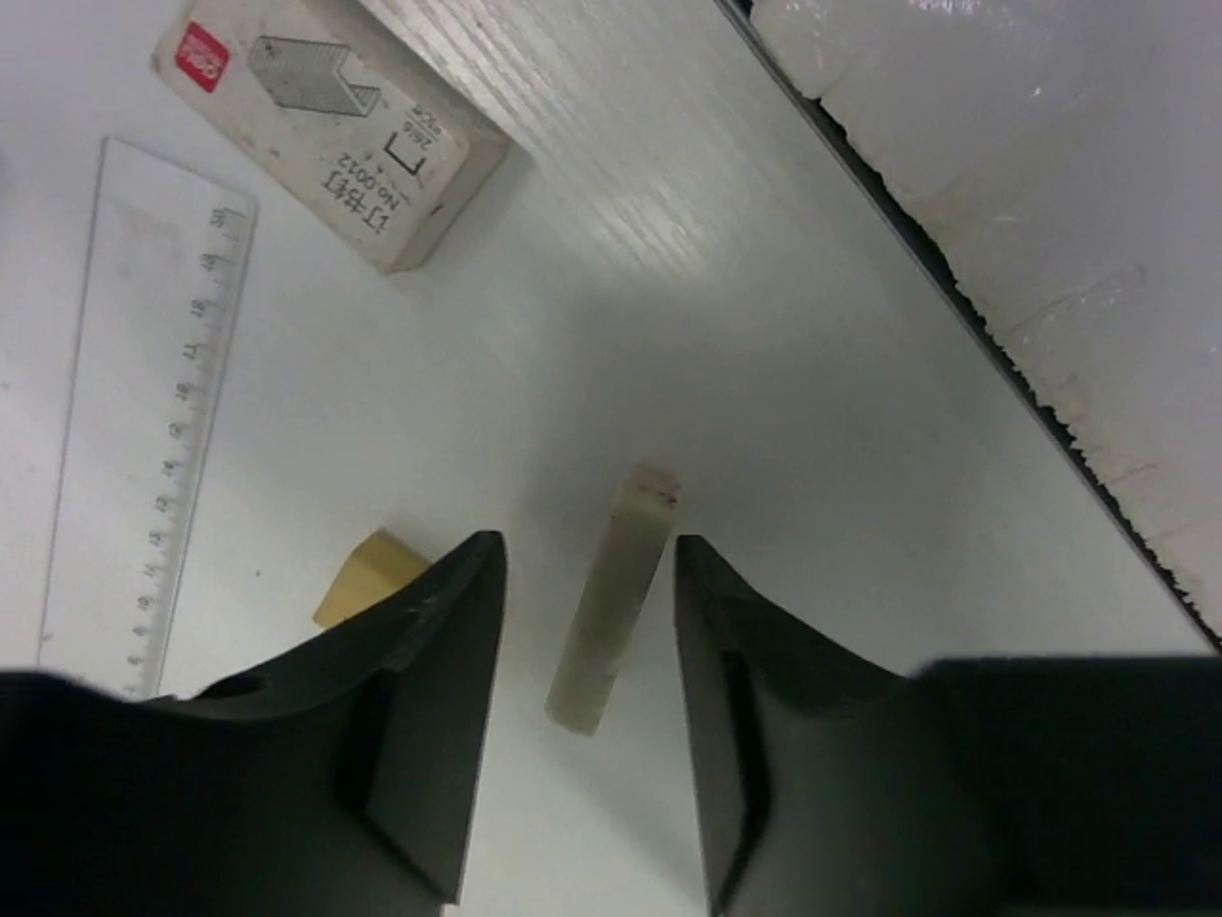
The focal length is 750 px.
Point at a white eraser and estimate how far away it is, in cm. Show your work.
Location: (611, 616)
Opposite edges: (567, 728), (662, 469)
Size in pixels = √((662 - 567)² + (728 - 469)²) = 276 px
True size ≈ 5.6 cm
Distance = focal length · true size / size in pixels = 750 · 5.6 / 276 = 15.2 cm
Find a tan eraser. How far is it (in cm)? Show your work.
Location: (367, 575)
Opposite edges: (313, 620), (407, 545)
Size in pixels = √((407 - 313)² + (620 - 545)²) = 120 px
True size ≈ 2.7 cm
Distance = focal length · true size / size in pixels = 750 · 2.7 / 120 = 16.9 cm
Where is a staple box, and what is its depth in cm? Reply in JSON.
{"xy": [335, 125], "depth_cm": 12.6}
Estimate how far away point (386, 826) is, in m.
0.073
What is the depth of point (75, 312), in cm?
16.3
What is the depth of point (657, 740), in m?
0.173
